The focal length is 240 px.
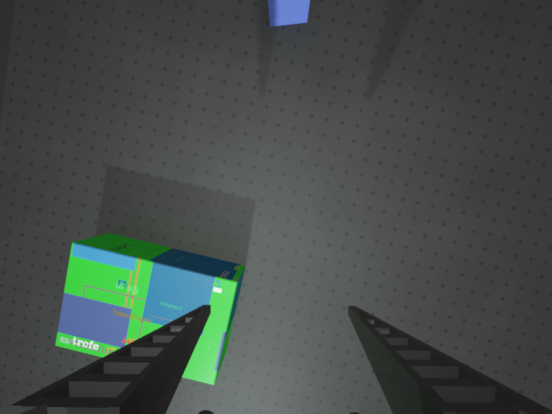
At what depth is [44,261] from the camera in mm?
242

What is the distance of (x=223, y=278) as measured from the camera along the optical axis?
0.192m

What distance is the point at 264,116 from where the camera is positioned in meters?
0.223

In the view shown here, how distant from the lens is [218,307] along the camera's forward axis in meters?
0.193

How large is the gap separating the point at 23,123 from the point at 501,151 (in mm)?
459

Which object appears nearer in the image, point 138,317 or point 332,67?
point 138,317

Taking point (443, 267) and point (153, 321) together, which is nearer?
point (153, 321)

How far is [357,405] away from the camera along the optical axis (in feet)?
0.790

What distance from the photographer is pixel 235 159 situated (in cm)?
22.7

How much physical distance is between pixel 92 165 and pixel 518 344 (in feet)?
1.490

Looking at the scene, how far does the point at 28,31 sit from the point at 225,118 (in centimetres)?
20.6

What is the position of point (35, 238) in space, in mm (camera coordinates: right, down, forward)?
(-245, 32, 240)

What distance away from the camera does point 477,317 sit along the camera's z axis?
9.04 inches

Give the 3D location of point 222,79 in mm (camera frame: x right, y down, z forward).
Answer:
(-50, -120, 222)

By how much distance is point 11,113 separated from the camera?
0.232m

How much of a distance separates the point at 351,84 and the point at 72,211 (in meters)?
0.300

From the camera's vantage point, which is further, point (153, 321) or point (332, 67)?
point (332, 67)
